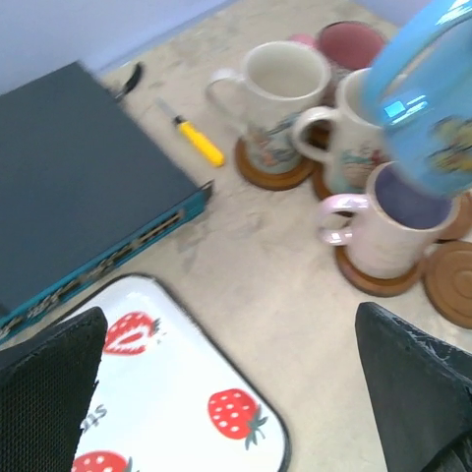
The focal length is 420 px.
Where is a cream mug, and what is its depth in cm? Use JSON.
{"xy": [282, 79], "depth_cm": 50.4}
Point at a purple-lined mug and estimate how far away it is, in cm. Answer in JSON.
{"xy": [381, 256], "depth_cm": 44.6}
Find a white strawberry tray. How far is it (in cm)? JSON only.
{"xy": [181, 417], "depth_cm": 41.6}
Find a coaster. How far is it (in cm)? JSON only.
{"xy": [468, 279], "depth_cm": 50.1}
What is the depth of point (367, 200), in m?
0.414
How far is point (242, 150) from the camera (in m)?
0.570
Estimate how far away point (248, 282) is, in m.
0.492
